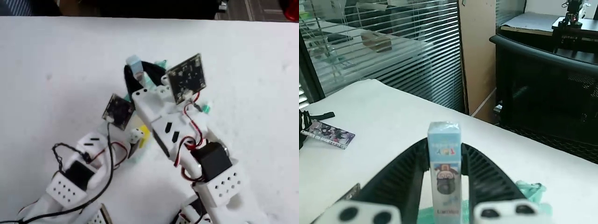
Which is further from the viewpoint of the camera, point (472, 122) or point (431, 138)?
point (472, 122)

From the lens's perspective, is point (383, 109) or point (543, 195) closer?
point (543, 195)

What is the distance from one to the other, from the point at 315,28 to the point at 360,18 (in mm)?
174

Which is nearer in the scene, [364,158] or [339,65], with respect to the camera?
[364,158]

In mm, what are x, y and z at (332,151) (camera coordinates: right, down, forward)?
(-258, 84, 452)

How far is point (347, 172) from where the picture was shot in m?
0.409

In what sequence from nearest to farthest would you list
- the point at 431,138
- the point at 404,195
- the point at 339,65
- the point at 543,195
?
the point at 404,195 → the point at 431,138 → the point at 543,195 → the point at 339,65

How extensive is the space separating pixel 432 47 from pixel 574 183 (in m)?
0.984

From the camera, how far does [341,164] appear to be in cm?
42.4

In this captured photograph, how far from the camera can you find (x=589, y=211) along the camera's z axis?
1.118 ft

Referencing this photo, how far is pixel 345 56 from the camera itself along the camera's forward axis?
781 mm

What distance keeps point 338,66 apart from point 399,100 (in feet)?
1.121

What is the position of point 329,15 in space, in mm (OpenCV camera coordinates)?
(-410, -319, 695)

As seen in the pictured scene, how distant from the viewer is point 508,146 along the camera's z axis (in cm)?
45.2

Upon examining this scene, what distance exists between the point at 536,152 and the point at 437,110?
261mm

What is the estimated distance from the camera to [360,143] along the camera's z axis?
47.0cm

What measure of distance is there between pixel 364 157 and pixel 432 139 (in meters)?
0.365

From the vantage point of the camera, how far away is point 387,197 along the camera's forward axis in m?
0.087

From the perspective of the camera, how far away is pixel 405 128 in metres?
0.504

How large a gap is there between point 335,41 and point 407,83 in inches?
15.89

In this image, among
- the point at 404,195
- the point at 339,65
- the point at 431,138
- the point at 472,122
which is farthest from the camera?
the point at 339,65

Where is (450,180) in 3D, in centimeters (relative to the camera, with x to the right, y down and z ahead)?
(-0.2, 4.3, 13.1)

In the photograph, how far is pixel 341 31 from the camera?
0.747 metres
